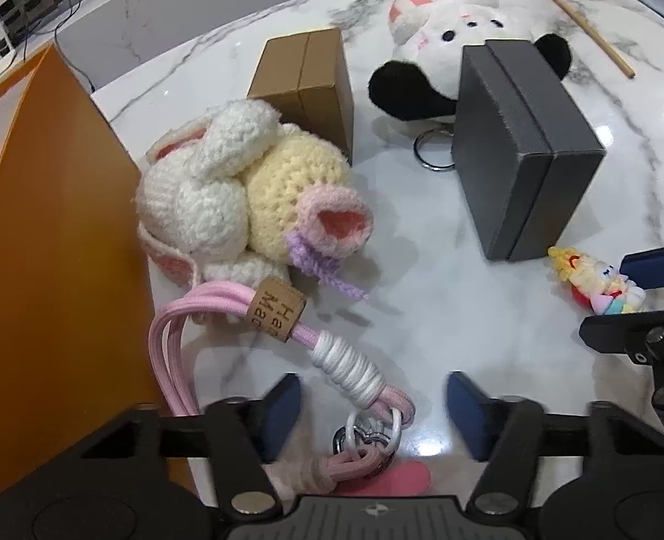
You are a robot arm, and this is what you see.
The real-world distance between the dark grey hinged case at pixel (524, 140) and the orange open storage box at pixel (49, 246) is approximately 17.4 cm.
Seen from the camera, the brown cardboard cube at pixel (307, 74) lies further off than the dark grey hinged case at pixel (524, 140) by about 6.2 cm.
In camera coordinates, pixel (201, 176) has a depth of 14.5 cm.
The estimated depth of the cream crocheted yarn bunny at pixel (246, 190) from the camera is 15.5 cm.
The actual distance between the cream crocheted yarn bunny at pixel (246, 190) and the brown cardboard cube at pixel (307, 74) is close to 7.3 cm.
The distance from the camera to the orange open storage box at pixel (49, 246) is 13.0 cm.
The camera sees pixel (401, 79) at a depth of 19.6 cm.
